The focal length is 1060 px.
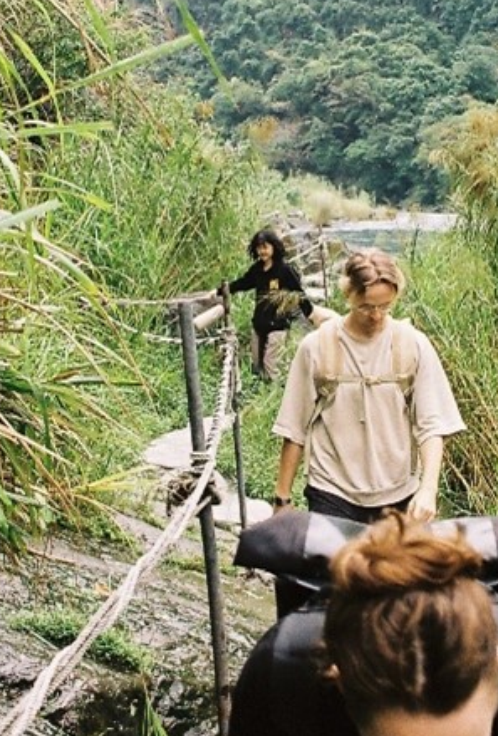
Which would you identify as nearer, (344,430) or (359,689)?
(359,689)

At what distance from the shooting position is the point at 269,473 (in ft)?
20.2

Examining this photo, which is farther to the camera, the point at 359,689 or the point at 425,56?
the point at 425,56

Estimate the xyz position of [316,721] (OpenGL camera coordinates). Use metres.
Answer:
(0.08, -0.41, -1.28)

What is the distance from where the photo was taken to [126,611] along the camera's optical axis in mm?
3513

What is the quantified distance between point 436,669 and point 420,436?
7.38 ft

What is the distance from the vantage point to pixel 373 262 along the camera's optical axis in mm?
3277

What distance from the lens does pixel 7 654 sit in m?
2.68

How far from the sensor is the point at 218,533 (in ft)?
16.9

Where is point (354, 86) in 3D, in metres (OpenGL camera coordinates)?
(3.88, 10.36, -38.05)

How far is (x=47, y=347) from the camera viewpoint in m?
3.21

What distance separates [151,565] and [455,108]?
31772 mm

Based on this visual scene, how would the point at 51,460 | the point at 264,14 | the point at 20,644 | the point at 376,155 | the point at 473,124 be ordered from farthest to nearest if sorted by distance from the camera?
the point at 264,14, the point at 376,155, the point at 473,124, the point at 20,644, the point at 51,460

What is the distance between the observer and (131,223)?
24.1 feet

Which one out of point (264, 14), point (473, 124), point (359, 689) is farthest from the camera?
point (264, 14)

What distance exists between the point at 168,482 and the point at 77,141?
15.4 feet

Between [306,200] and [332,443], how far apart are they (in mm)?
15118

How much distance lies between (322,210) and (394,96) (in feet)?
83.8

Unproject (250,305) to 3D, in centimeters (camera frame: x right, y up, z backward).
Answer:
(2, 54, -906)

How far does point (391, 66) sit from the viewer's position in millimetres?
40626

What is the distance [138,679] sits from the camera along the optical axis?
297 cm

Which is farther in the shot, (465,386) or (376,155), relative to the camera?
(376,155)

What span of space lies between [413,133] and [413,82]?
4.01 meters
